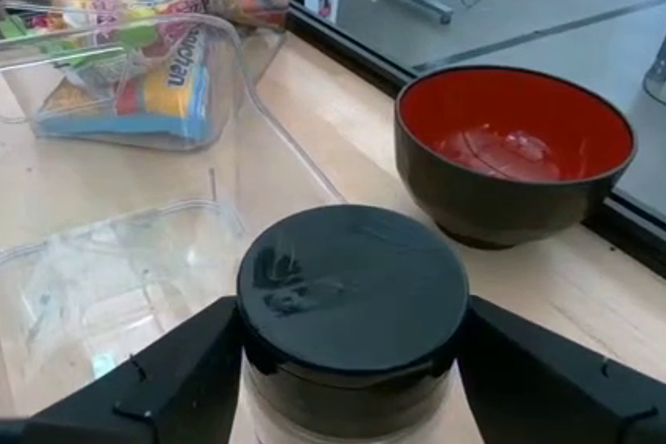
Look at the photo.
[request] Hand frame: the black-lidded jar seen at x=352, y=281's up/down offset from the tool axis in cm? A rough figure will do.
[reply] 1 centimetre up in the tool frame.
